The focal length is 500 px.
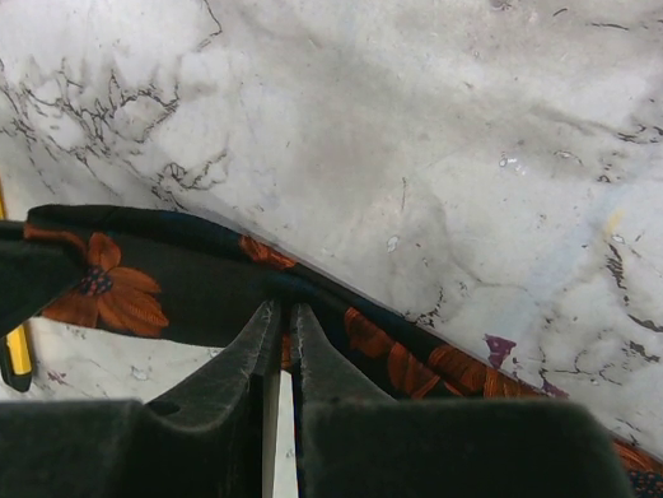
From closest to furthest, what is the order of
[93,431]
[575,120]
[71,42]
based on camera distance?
[93,431] < [575,120] < [71,42]

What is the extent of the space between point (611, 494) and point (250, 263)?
0.420 ft

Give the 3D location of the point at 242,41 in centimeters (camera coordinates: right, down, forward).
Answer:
(-2.6, -5.9, 14.1)

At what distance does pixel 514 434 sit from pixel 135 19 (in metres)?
0.167

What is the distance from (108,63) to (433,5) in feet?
0.360

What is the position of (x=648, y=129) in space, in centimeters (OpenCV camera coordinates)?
(6.6, -2.5, 10.6)

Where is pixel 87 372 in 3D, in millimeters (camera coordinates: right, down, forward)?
(-108, 55, 214)

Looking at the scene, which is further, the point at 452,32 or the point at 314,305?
the point at 314,305

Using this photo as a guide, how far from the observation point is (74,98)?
6.92 inches

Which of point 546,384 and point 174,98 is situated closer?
point 546,384

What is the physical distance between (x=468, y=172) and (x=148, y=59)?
0.351 feet

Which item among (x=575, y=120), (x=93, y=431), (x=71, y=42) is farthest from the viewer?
(x=71, y=42)

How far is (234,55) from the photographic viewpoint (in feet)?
0.470

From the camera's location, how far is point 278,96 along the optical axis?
14.1 cm

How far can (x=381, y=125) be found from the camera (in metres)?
0.130

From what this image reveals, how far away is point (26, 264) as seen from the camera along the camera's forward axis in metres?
0.121

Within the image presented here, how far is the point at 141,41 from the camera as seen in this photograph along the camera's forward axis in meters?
0.156

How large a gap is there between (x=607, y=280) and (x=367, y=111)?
71mm

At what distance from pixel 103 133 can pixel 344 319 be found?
0.109 meters

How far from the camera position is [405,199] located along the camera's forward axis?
132 millimetres

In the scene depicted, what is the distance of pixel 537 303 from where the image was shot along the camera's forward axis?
12.4 cm

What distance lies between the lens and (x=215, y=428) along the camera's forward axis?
0.207 feet

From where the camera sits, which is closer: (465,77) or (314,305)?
(465,77)
